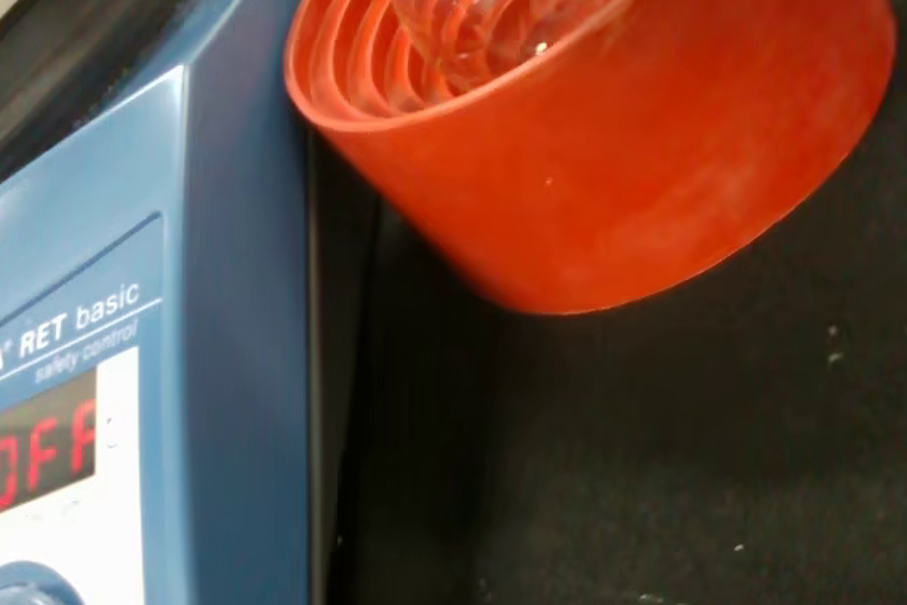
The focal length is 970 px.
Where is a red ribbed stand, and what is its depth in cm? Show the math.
Position in the image: (632, 144)
Edge pixels: (315, 126), (867, 126)
Span in pixels = 867 - 315 = 552 px
Physical span ≈ 8.6 cm
Depth = focal length · physical span / span in pixels = 970 · 8.6 / 552 = 15.1 cm
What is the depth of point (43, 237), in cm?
15.9
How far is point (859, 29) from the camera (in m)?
0.15
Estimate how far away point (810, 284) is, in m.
0.14
